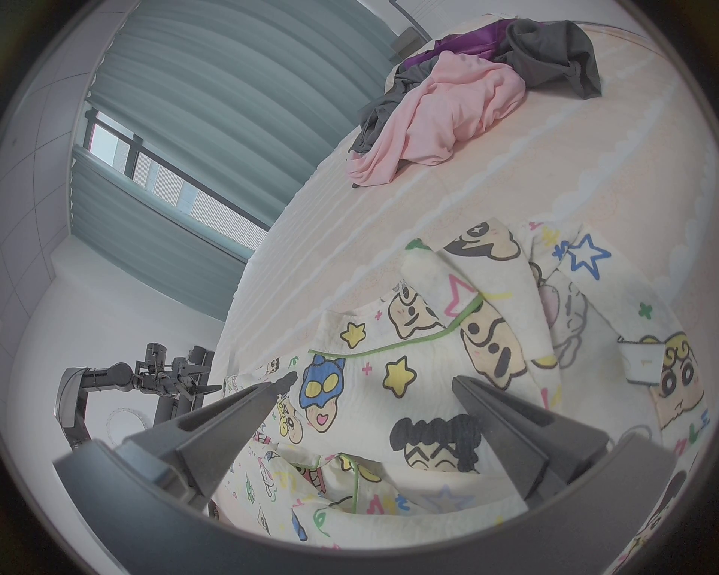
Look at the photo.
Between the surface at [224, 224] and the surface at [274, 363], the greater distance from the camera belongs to the surface at [224, 224].
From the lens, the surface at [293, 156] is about 123.8cm away.
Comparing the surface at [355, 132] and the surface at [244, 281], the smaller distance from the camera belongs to the surface at [355, 132].
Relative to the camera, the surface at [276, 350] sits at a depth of 27.0cm.
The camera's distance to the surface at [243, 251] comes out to 170.9cm.
